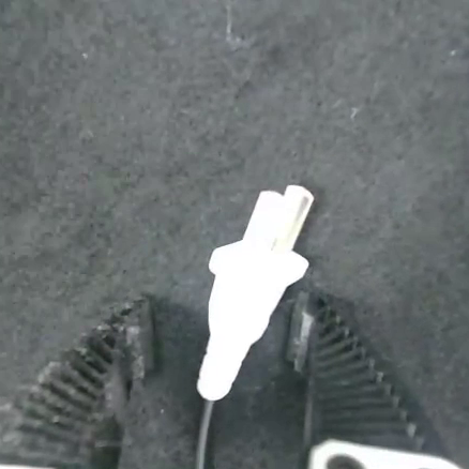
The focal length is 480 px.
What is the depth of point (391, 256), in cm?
11.8
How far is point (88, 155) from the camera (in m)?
0.110
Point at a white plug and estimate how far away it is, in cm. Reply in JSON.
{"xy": [255, 268], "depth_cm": 10.5}
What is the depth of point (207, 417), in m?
0.129
